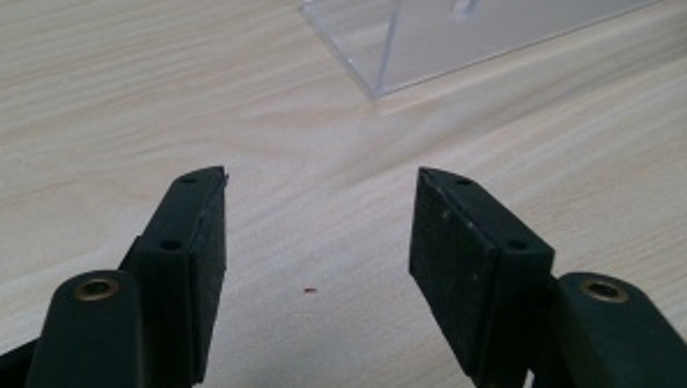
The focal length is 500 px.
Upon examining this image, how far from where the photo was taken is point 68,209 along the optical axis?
0.151m

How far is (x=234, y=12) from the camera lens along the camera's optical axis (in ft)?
0.713

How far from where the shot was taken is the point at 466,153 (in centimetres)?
18.5

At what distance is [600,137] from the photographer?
0.197 meters

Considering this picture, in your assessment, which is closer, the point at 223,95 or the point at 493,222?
the point at 493,222

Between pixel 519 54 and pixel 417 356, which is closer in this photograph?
pixel 417 356

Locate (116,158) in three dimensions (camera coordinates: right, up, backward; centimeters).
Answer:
(-7.8, 1.2, -16.5)

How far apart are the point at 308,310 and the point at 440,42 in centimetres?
10.9

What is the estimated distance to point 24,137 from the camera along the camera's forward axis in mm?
165

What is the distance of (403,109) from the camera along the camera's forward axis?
7.63 inches

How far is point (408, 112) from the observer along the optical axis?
194 mm

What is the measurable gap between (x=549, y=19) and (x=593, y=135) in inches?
2.03

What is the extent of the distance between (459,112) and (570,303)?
0.435 feet

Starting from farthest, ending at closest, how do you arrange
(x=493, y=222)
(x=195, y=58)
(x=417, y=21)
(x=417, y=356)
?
(x=195, y=58)
(x=417, y=21)
(x=417, y=356)
(x=493, y=222)

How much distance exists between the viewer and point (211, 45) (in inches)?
8.03

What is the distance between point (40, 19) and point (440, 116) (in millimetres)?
171

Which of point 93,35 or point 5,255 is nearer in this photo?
point 5,255

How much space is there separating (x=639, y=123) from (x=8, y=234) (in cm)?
22.6

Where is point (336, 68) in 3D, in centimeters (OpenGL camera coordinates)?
(-0.3, 5.0, -20.4)

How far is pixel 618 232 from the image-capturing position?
17.2 centimetres

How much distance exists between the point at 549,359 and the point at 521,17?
158mm

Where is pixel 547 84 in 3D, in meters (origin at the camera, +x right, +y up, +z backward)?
(0.080, 0.044, -0.211)

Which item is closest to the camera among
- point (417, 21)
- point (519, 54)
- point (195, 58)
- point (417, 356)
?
point (417, 356)
